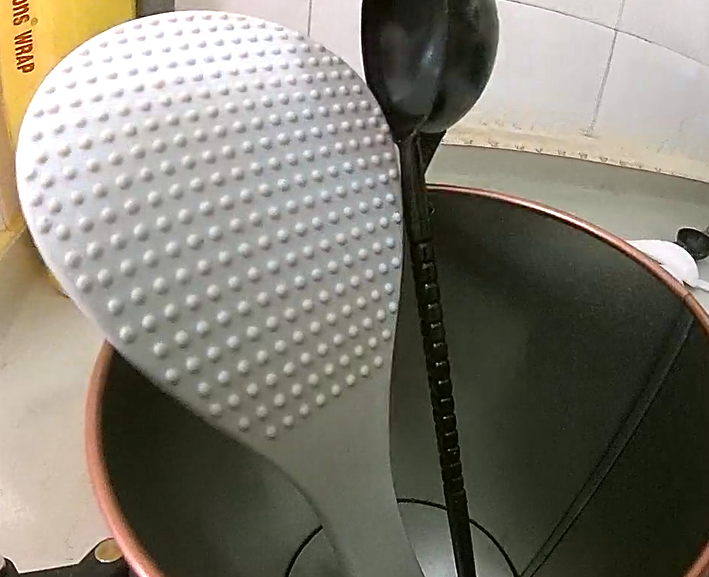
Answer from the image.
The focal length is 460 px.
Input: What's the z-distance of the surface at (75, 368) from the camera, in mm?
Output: 232 millimeters.
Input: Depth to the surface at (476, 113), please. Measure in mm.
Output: About 454 millimeters.
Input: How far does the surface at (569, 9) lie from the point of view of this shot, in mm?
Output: I'd say 382 millimeters.
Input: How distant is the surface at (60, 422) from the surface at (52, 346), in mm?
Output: Looks like 61 millimeters.
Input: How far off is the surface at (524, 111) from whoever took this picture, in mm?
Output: 456 millimeters.
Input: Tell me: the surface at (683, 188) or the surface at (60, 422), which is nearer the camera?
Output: The surface at (60, 422).
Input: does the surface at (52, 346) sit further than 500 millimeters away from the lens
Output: Nope.
